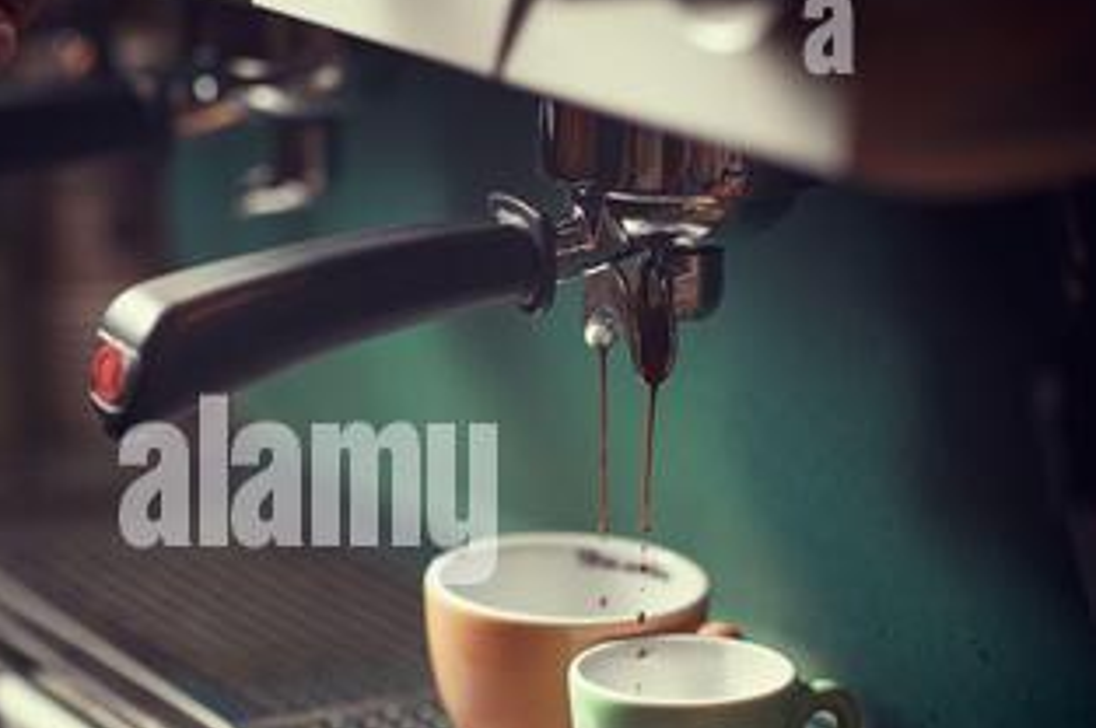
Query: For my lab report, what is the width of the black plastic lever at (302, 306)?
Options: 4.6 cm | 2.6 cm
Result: 2.6 cm
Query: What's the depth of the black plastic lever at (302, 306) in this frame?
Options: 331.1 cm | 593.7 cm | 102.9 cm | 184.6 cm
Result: 102.9 cm
